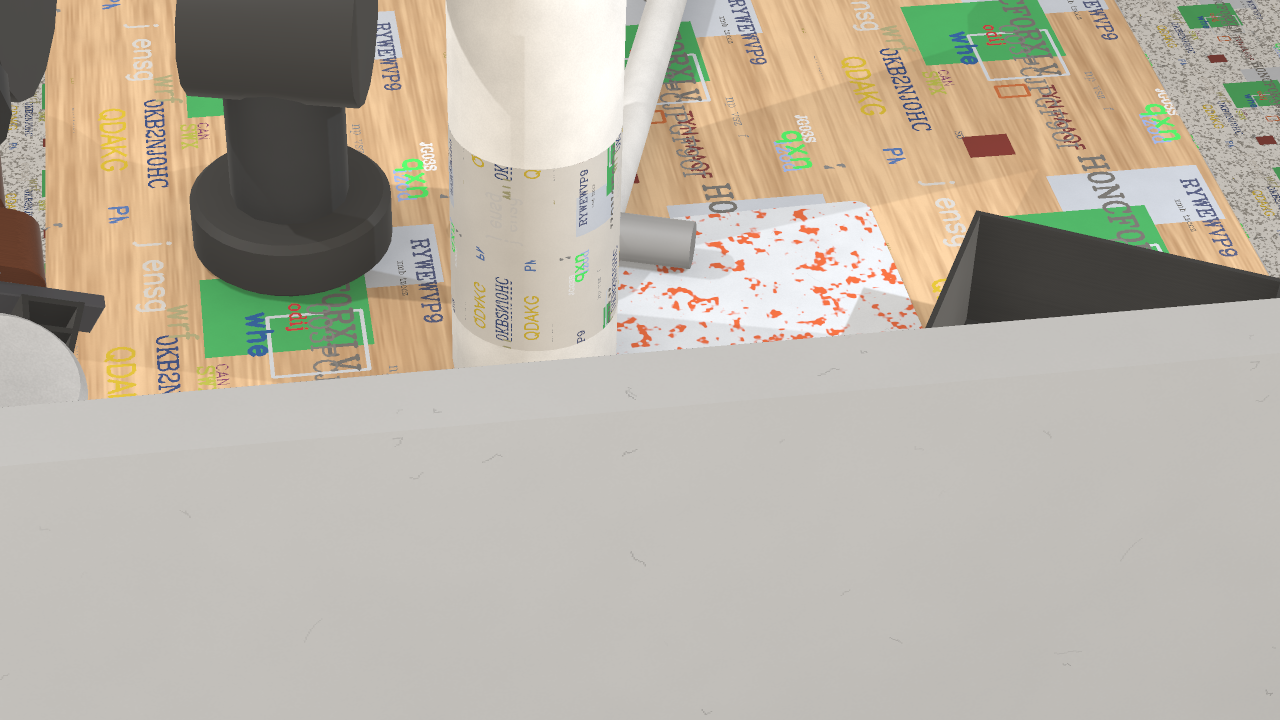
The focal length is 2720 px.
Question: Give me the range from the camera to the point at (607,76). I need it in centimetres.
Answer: Roughly 132 cm.

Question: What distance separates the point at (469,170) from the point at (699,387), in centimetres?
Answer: Roughly 74 cm.

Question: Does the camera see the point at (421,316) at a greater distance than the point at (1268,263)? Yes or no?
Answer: No.

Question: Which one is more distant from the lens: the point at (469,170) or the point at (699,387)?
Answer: The point at (469,170).

